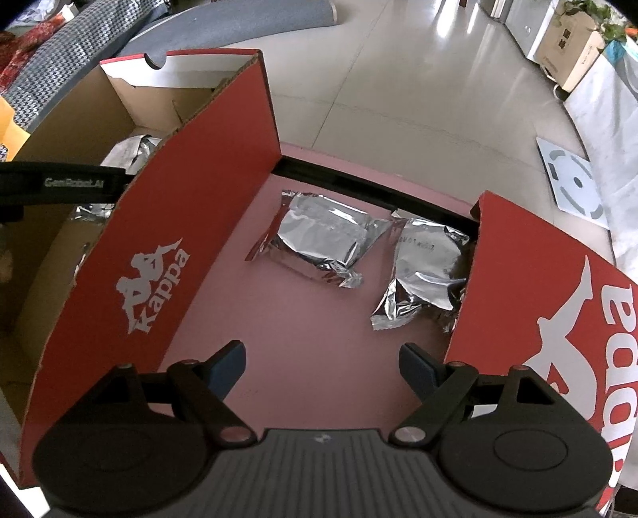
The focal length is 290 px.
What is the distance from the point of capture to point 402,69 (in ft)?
2.395

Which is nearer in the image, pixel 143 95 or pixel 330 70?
pixel 143 95

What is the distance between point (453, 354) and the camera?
166mm

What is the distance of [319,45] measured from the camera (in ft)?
2.560

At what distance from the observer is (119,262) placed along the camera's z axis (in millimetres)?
132

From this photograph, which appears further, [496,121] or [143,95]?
[496,121]

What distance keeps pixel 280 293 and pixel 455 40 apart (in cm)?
130.8

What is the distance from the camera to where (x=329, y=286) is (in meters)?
0.225

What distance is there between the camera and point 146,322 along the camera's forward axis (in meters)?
0.172

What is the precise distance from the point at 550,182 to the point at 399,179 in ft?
2.094

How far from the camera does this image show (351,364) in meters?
0.206

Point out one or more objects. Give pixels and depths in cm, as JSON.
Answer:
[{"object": "pink table", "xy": [302, 330], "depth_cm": 21.5}, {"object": "red lid", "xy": [538, 287], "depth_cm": 17.8}]

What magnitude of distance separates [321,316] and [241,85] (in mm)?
174

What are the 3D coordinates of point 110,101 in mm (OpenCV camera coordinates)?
(-258, -213, 244)

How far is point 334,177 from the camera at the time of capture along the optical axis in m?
0.263

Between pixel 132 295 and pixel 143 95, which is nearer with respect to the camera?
pixel 132 295

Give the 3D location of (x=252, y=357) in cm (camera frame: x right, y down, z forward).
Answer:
(-5.1, 6.0, 20.8)

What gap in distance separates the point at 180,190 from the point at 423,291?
0.553ft
